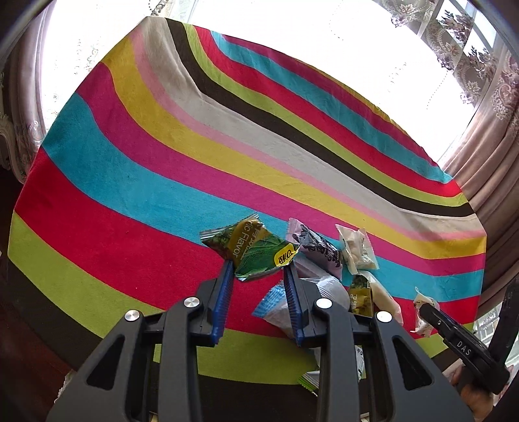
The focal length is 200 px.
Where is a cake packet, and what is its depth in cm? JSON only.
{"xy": [316, 248], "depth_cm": 19.4}
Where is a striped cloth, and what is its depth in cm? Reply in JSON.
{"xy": [193, 129], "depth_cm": 25.6}
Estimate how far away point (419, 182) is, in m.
0.454
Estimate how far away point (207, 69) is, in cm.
28.7
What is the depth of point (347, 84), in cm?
42.3
